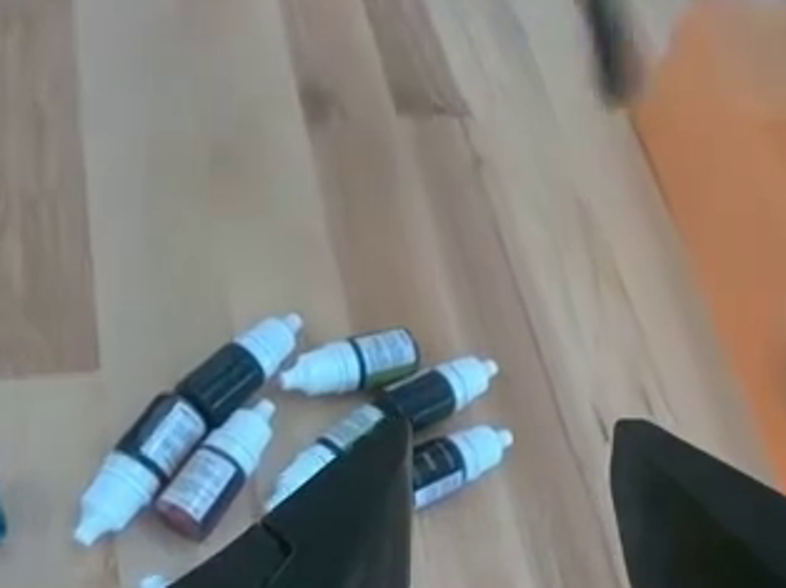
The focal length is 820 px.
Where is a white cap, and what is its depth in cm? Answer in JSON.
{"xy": [123, 489], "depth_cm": 23.1}
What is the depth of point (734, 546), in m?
0.07
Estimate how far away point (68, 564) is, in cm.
23.1
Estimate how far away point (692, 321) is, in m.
0.37
